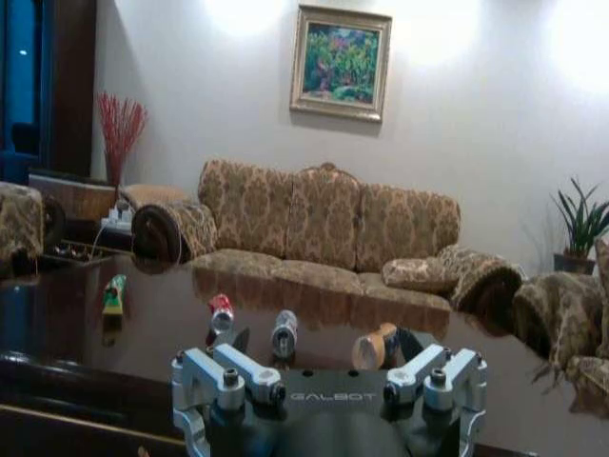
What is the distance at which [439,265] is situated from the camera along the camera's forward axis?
1.975 metres

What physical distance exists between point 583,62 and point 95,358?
3520mm

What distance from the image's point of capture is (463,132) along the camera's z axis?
2615 millimetres

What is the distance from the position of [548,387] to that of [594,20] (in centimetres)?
284.6

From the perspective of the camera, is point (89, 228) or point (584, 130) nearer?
point (89, 228)

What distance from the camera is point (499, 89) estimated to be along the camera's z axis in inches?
101.41

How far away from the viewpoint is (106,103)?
2.524 meters

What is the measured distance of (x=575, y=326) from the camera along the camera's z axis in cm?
136.6

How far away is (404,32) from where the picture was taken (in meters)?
2.600

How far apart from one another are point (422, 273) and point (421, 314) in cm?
68.3

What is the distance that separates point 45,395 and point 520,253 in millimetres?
3102

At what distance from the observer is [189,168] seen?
2768mm

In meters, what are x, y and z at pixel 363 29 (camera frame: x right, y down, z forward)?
(0.478, -1.287, 2.609)

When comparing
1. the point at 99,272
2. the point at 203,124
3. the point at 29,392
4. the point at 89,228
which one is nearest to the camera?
the point at 29,392

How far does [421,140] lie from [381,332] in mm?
2170

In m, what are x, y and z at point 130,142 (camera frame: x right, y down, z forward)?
(-1.538, -0.589, 2.676)

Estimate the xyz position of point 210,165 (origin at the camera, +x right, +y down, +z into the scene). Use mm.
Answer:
(-778, -407, 2482)

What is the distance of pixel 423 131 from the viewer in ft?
8.656

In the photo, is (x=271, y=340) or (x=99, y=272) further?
(x=99, y=272)

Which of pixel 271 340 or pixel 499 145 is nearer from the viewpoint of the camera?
pixel 271 340

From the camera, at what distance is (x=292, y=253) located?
2.374m

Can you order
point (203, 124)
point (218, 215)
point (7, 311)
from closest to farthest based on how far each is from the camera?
point (7, 311), point (218, 215), point (203, 124)

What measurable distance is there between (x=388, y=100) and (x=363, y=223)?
0.877 meters
